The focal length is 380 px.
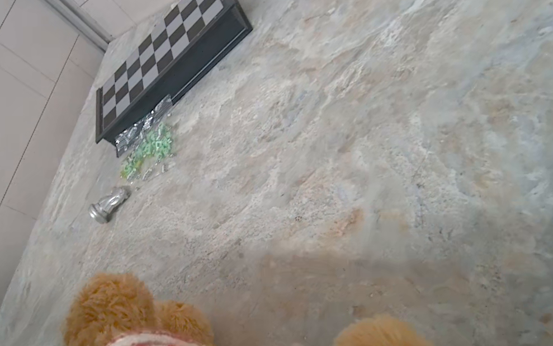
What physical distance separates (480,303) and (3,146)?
73.3 centimetres

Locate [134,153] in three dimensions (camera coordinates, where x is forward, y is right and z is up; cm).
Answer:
(48.8, -19.4, 2.3)

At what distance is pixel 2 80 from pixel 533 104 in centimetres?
76.1

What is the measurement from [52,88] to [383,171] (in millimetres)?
686

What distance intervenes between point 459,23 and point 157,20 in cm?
50.7

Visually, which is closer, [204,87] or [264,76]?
[264,76]

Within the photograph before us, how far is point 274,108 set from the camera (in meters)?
0.387

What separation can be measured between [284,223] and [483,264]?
0.453 ft

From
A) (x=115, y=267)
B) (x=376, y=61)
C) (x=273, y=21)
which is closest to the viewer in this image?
(x=376, y=61)

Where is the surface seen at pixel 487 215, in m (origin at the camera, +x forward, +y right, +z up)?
(0.241, 0.120, -0.025)

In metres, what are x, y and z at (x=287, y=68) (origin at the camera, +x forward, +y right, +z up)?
(0.405, 0.007, 0.098)

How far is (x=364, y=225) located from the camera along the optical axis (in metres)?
0.277

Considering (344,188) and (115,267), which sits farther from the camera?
(115,267)

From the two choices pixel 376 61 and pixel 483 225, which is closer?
pixel 483 225

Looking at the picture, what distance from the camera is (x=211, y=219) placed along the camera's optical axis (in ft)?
1.189

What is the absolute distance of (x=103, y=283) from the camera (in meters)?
0.218

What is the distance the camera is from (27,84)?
2.191 feet

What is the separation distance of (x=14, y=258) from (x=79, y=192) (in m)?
0.219

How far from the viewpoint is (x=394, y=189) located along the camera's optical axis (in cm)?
27.8

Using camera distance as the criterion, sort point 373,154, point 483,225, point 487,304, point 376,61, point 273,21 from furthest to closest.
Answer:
point 273,21
point 376,61
point 373,154
point 483,225
point 487,304

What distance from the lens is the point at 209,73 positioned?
0.485m

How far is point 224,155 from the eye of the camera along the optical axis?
39.6cm

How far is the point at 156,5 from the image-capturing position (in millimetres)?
707
